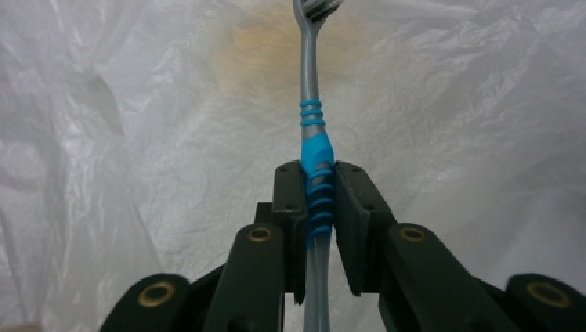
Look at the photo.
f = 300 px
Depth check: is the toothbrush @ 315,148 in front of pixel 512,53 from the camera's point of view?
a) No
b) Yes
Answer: b
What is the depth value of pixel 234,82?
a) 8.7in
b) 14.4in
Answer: a
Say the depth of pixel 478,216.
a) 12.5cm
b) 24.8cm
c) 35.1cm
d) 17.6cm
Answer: d
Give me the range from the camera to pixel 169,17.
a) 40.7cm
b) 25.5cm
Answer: b
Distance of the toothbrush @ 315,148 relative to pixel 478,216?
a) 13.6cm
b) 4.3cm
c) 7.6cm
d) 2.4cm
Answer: a
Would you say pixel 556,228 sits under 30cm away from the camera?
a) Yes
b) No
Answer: a
